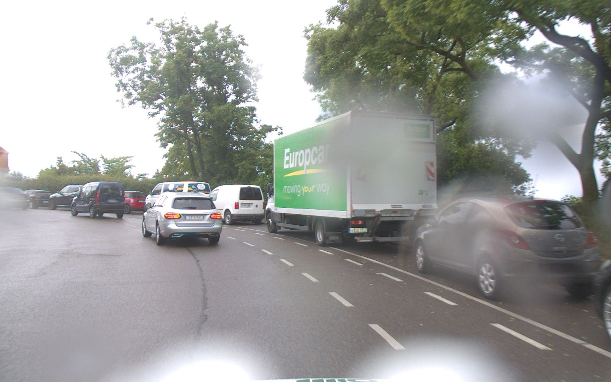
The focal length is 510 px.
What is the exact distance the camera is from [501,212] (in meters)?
7.75

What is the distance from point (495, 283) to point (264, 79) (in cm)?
3117

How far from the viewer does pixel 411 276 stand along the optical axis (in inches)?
375

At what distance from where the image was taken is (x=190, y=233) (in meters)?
13.6

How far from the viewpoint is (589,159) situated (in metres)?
15.2

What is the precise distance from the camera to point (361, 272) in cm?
1011

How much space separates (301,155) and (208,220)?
12.0 ft

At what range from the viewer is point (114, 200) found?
26169 millimetres

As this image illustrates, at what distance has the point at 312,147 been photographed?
15046 mm

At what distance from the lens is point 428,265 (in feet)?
32.2

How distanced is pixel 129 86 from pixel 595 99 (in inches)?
1213

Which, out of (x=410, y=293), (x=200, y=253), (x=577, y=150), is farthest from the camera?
(x=577, y=150)

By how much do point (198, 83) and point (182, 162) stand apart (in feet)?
39.6

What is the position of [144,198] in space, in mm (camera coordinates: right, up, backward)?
(-10735, -656, -33333)

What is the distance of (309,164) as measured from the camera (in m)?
15.3

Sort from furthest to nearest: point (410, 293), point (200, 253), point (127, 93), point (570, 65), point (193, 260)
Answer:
1. point (127, 93)
2. point (570, 65)
3. point (200, 253)
4. point (193, 260)
5. point (410, 293)

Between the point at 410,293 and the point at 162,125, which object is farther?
the point at 162,125

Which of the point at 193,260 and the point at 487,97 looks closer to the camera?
the point at 193,260

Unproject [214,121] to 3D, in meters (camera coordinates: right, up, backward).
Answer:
(-5.93, 3.90, -31.54)

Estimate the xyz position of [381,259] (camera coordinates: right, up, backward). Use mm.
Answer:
(1665, -1600, -11998)

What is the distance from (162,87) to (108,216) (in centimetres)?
1059

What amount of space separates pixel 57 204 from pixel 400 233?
103ft

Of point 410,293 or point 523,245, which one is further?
point 410,293
